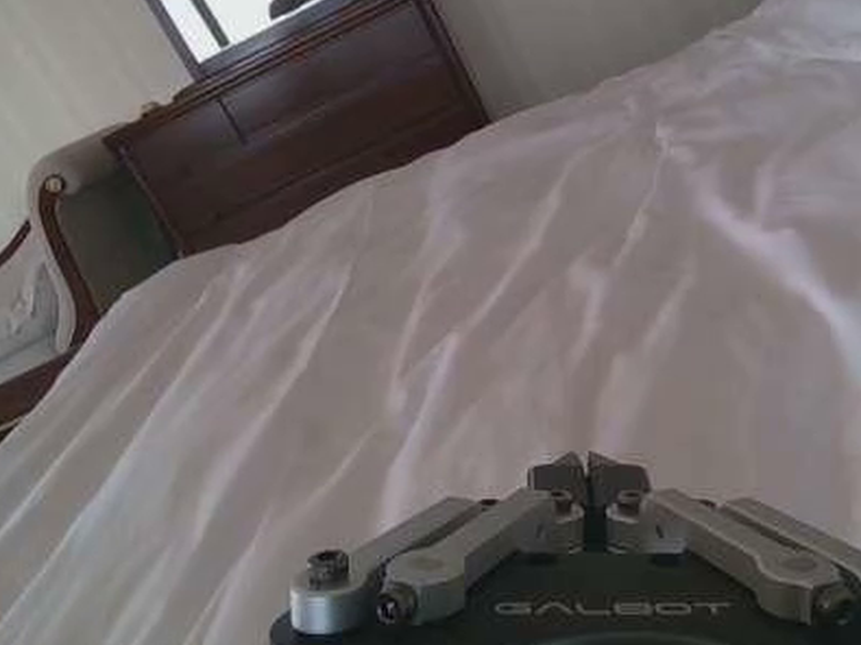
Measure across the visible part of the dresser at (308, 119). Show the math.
Real size ~ 113.5 cm
Edge pixels: (148, 200), (452, 48)
Size in the image = sqrt((452 - 148)**2 + (200 - 48)**2) = 340 px
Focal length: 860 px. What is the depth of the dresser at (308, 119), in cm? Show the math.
Depth = focal length * real size / size in the image = 860 * 113.5 / 340 = 287.1 cm
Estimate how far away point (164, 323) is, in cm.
112.8
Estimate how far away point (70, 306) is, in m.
2.680
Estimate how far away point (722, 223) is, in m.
0.664
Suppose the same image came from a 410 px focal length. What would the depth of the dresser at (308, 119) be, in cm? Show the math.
Depth = focal length * real size / size in the image = 410 * 113.5 / 340 = 136.9 cm
